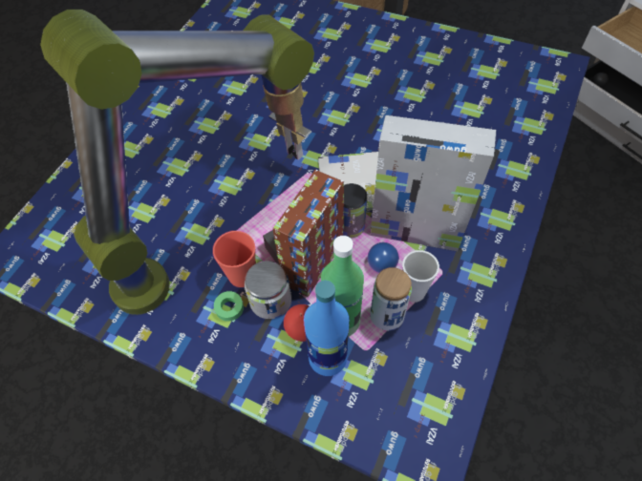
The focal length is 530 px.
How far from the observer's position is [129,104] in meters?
1.452

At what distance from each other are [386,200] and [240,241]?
315mm

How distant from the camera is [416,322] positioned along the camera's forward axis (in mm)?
1089

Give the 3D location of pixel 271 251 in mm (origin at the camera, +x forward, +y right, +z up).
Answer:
(1147, -107, -24)

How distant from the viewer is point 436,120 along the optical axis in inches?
54.43

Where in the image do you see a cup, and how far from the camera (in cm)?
[235,254], 113.8 cm

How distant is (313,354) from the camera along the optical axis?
956 millimetres

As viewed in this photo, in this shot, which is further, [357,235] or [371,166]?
[371,166]

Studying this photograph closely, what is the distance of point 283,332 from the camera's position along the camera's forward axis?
1.083 metres

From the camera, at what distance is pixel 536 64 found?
1.482 metres

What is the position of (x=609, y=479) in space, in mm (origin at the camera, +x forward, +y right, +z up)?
(1691, 890, -739)

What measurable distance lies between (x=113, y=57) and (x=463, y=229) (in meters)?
0.738

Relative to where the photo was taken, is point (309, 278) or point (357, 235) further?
point (357, 235)

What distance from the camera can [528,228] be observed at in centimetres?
120.2

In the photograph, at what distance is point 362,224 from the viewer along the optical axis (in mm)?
1171

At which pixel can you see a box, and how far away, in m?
[310, 231], 0.946 m

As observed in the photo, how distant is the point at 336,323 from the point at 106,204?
1.411 ft

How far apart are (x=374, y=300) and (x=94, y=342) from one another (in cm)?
138.6

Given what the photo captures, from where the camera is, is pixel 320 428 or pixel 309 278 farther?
pixel 309 278
